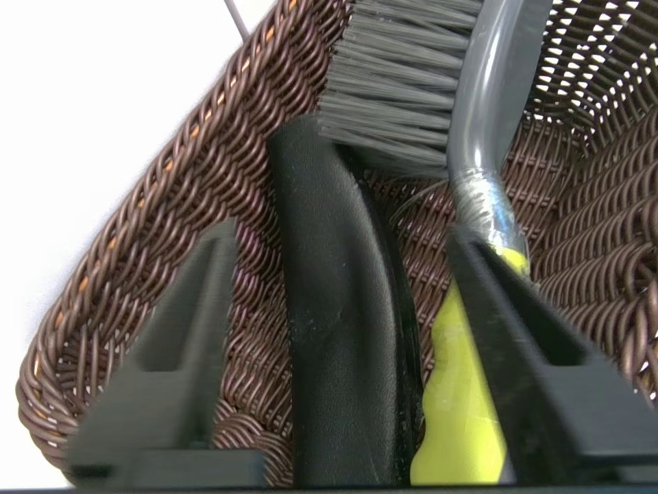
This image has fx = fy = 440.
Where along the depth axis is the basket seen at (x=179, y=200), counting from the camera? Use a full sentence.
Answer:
The distance between the camera and the basket seen at (x=179, y=200) comes out to 210 mm.
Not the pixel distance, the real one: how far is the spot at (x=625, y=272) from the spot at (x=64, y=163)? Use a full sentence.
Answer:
The straight-line distance between the spot at (x=625, y=272) and the spot at (x=64, y=163) is 216 mm.
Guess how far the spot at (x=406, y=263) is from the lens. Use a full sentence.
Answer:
The photo places the spot at (x=406, y=263) at a depth of 268 mm.
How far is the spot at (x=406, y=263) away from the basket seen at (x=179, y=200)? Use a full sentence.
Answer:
Going straight from the spot at (x=406, y=263) to the basket seen at (x=179, y=200) covers 136 mm.
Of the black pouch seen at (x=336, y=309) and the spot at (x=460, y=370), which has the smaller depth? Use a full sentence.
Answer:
Of the spot at (x=460, y=370) and the black pouch seen at (x=336, y=309), the one nearer the lens is the spot at (x=460, y=370).
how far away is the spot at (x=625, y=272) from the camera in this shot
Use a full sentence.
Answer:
From the viewpoint of this photo, the spot at (x=625, y=272) is 165 mm away.
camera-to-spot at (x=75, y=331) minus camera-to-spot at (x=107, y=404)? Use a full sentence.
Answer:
The spot at (x=75, y=331) is more remote from the camera than the spot at (x=107, y=404) by 120 mm.
